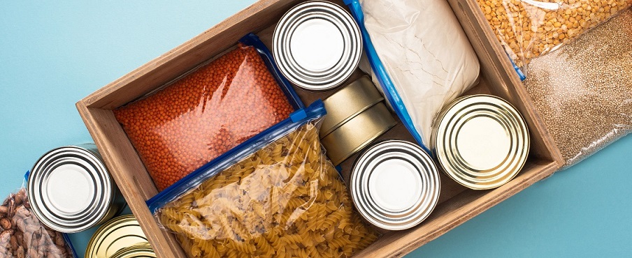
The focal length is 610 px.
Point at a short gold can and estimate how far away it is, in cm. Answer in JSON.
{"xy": [358, 132], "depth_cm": 51.1}
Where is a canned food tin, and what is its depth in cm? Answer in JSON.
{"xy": [481, 141], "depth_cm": 50.2}
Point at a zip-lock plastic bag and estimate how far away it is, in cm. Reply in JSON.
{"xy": [207, 111], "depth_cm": 50.7}
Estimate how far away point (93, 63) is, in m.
0.599
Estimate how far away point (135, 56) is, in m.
0.600
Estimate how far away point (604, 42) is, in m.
0.552
